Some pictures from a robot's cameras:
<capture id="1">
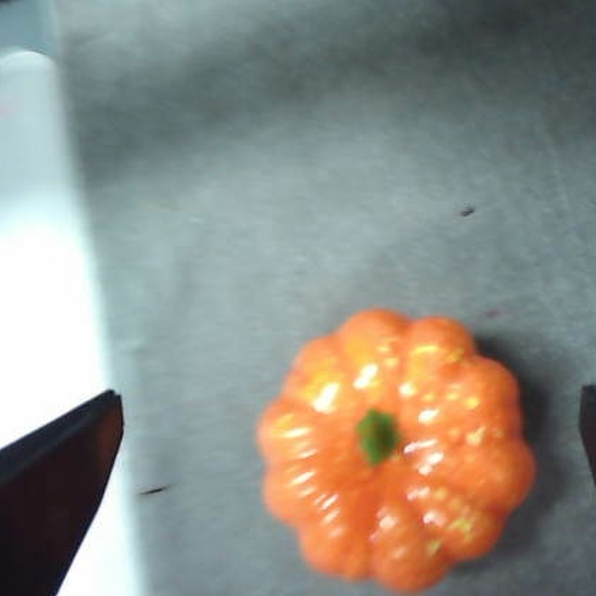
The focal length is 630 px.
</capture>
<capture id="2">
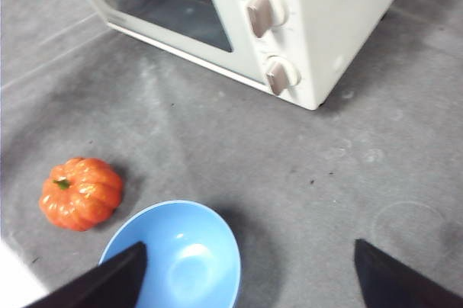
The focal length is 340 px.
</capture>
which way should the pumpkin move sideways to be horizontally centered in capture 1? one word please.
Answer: Left
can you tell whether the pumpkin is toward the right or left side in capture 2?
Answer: Left
